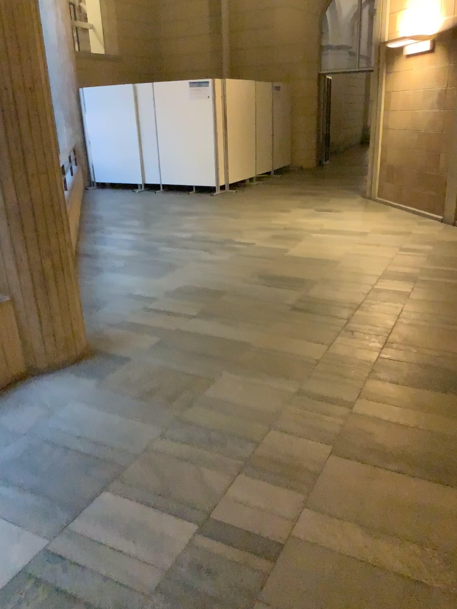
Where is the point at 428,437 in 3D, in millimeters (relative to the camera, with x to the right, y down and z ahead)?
(908, 632, 2287)

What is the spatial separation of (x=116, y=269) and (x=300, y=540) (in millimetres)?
3488

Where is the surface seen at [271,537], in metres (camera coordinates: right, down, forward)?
(0.15, 0.84, 1.78)

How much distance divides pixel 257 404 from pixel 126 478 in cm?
79

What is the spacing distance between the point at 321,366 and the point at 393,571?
4.64 feet

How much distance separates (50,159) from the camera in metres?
2.71

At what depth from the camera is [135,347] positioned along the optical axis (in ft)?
10.7

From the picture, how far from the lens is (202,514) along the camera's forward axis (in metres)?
1.90

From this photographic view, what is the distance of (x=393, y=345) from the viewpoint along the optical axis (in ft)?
10.5

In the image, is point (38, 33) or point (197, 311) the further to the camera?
point (197, 311)

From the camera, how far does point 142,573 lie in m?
1.65

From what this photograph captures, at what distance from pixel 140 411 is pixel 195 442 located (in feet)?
1.29

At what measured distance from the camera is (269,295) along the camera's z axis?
4.11 meters

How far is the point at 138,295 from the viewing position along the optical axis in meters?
4.16

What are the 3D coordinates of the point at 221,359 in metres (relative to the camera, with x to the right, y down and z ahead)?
(-0.04, 0.37, 3.08)

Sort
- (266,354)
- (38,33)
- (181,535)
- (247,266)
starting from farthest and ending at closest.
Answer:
1. (247,266)
2. (266,354)
3. (38,33)
4. (181,535)

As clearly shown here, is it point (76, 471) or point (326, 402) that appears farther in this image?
point (326, 402)

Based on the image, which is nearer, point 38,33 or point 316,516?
point 316,516

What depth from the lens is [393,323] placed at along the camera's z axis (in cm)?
350

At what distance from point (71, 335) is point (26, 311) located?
315 millimetres

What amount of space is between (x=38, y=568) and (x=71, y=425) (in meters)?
0.83

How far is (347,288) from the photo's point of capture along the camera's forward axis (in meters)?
4.22

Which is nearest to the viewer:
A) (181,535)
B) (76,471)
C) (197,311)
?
(181,535)
